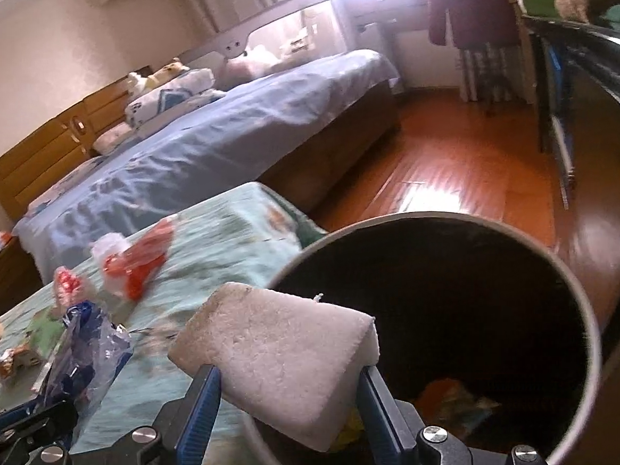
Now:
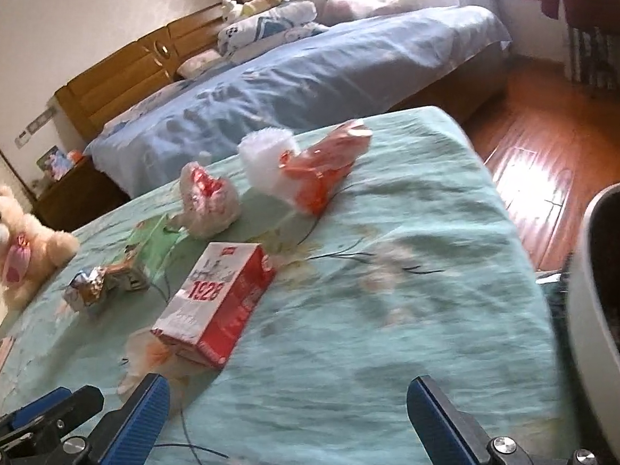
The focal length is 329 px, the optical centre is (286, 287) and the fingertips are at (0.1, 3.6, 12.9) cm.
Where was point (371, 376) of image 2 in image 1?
[135, 410]
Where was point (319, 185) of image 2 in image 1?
[131, 279]
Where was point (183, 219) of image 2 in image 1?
[56, 311]
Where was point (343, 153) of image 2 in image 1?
[150, 250]
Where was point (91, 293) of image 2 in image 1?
[4, 369]
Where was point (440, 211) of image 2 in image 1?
[207, 287]
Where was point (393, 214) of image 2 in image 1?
[178, 294]
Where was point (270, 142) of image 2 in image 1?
[105, 248]
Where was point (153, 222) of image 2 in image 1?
[42, 313]
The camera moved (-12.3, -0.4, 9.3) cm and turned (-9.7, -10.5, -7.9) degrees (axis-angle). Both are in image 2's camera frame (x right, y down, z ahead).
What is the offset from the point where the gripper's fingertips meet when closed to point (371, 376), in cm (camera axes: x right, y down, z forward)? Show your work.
Same point in image 1: (135, 410)
Lens distortion: too large to triangulate
Depth by eye ~ 15.6 cm
Right of the camera ~ 4.2 cm
Down from the camera ~ 4.5 cm
From the fingertips = (right, down, depth) - fingertips = (4.2, 4.5, 15.6) - (0.1, 3.6, 12.9) = (4.1, 0.9, 2.7) cm
Between the fingers? no
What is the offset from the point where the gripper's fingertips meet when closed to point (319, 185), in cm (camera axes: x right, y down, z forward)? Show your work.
Same point in image 1: (131, 279)
Lens distortion: too large to triangulate
Depth by eye ~ 24.6 cm
Right of the camera ~ 2.6 cm
Down from the camera ~ -7.9 cm
From the fingertips = (right, down, depth) - fingertips = (2.6, -7.9, 24.6) - (0.1, 3.6, 12.9) = (2.5, -11.5, 11.7) cm
Between the fingers? no
